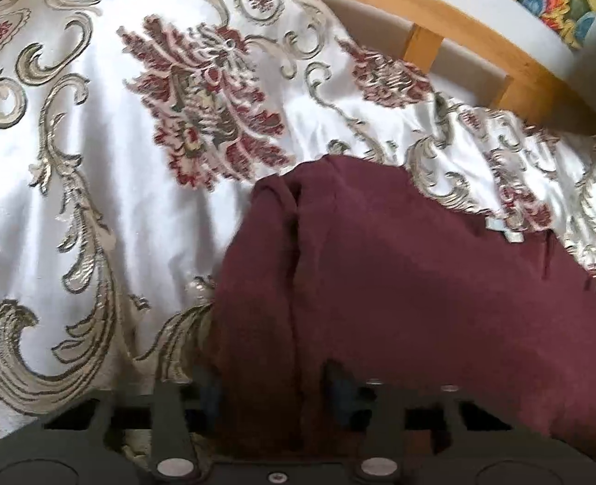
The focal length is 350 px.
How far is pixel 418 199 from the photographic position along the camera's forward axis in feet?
0.960

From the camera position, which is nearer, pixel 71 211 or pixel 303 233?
pixel 71 211

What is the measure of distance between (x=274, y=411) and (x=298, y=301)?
5.6cm

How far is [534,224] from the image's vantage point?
0.321 meters

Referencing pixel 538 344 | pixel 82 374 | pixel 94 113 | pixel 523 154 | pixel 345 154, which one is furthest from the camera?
pixel 523 154

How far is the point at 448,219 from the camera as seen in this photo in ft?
0.953

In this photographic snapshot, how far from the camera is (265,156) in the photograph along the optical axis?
267 millimetres

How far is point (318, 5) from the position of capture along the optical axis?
38.6 cm

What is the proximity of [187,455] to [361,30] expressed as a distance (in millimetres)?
531

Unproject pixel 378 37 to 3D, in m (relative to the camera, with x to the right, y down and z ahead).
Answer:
(0.122, -0.307, 0.445)

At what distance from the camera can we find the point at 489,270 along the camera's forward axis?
25.9 centimetres

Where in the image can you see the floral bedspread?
(41, 195)

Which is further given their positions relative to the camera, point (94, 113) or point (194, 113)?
point (194, 113)

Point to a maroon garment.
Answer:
[413,288]

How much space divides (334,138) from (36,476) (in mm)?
321

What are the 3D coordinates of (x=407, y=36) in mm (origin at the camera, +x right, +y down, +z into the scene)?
(167, -315, 441)

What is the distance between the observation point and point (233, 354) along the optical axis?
148 millimetres

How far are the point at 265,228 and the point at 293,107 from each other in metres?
0.170

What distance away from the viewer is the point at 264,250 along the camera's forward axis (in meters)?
0.191
